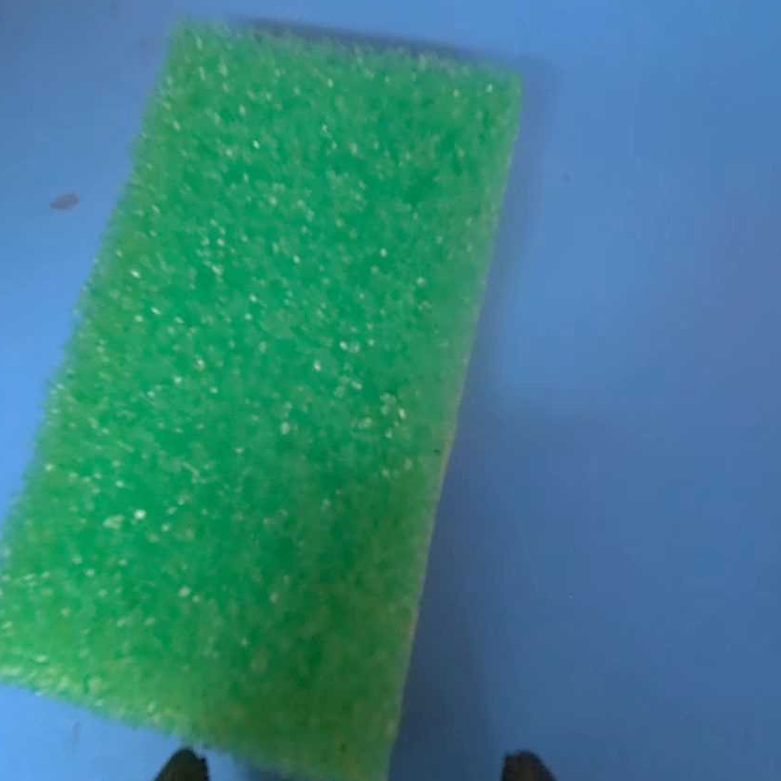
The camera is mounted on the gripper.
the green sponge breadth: 0.067 metres
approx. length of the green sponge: 0.114 metres
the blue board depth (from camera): 0.108 metres
